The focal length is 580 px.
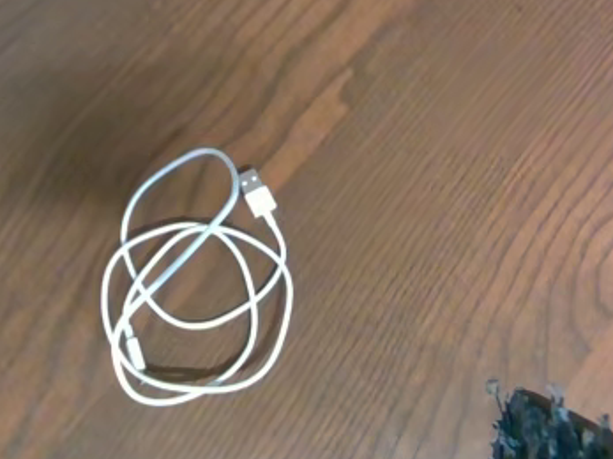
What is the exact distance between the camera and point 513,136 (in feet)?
1.169

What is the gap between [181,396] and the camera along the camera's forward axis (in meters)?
0.292

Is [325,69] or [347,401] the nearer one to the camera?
[347,401]

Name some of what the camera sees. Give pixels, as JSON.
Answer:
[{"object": "coiled white cable", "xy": [196, 288]}]

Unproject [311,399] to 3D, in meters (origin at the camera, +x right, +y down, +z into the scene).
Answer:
(0.002, 0.088, 0.301)

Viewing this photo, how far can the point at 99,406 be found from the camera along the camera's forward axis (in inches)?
11.21

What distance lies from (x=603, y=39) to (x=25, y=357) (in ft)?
1.261

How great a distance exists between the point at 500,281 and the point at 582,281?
4.3 cm

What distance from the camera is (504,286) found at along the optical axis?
33.1 centimetres

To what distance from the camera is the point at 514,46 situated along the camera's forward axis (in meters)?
0.374

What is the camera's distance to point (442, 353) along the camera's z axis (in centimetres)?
31.6

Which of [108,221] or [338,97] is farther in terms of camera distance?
[338,97]

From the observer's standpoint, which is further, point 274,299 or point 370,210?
point 370,210

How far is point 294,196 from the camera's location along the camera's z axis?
0.330 metres

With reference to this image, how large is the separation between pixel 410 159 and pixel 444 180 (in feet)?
0.072

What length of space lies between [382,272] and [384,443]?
0.089m

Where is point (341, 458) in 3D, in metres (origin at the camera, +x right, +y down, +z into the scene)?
(0.017, 0.116, 0.295)

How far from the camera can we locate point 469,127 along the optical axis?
35.5 centimetres
